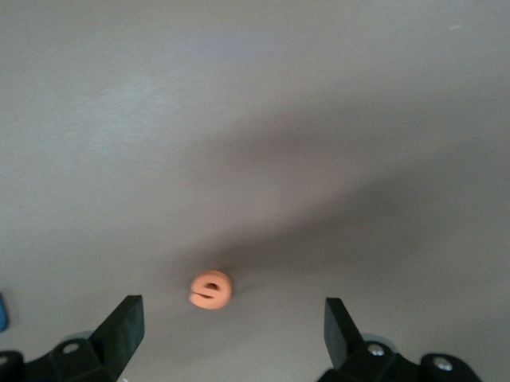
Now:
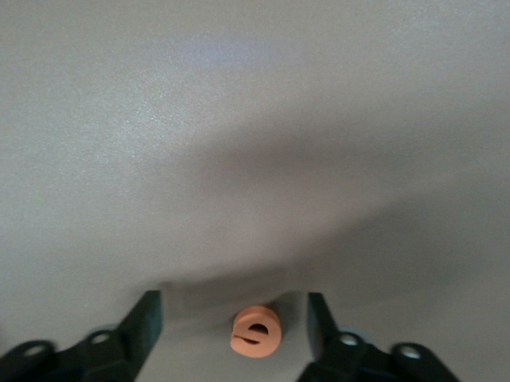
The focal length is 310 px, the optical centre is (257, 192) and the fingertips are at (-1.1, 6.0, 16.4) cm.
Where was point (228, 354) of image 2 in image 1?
[190, 307]
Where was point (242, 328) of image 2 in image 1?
[199, 286]
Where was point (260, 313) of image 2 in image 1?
[213, 275]
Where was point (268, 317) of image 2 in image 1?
[222, 279]
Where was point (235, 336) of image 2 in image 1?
[193, 292]
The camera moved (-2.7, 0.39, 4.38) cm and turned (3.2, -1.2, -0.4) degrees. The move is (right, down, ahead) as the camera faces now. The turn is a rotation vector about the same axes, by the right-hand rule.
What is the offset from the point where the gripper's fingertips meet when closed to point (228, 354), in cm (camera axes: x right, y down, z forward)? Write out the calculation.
In image 1: (190, 307)
Lens distortion: small
Corrected for the turn = (190, 307) rotated by (-3.2, 1.2, 0.4) degrees = (194, 326)
Disparity in x = 194 − 228 = -34 px
Pixels from centre = 194 − 257 = -63 px
Depth = (focal length × move right − pixels from centre × move ahead) / disparity = (310 × (-2.7) − (-63) × 4.38) / (-34) = (-837 − (-275.94)) / (-34) = -561.06 / (-34) = 16.5 cm
Right of the camera = (x − centre x) × depth / focal length = (228 − 257) × 16.5 / 310 = -1.5 cm
Down from the camera = (y − centre y) × depth / focal length = (354 − 192) × 16.5 / 310 = 8.6 cm
Offset = (right, down, depth) − fingertips = (-1.5, 8.6, 16.5) − (-1.1, 6.0, 16.4) = (-0.4, 2.6, 0.1) cm
Between the fingers? no
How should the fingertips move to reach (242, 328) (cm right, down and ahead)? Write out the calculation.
In image 1: (199, 286)
Lens distortion: small
Corrected for the turn = (199, 286) rotated by (-3.2, 1.2, 0.4) degrees = (204, 304)
Disparity in x = 204 − 242 = -38 px
Pixels from centre = 204 − 257 = -53 px
Depth = (focal length × move right − pixels from centre × move ahead) / disparity = (310 × (-2.7) − (-53) × 4.38) / (-38) = (-837 − (-232.14)) / (-38) = -604.86 / (-38) = 15.9 cm
Right of the camera = (x − centre x) × depth / focal length = (242 − 257) × 15.9 / 310 = -0.8 cm
Down from the camera = (y − centre y) × depth / focal length = (328 − 192) × 15.9 / 310 = 7.0 cm
Offset = (right, down, depth) − fingertips = (-0.8, 7.0, 15.9) − (-1.1, 6.0, 16.4) = (0.3, 1.0, -0.5) cm
Between the fingers? maybe
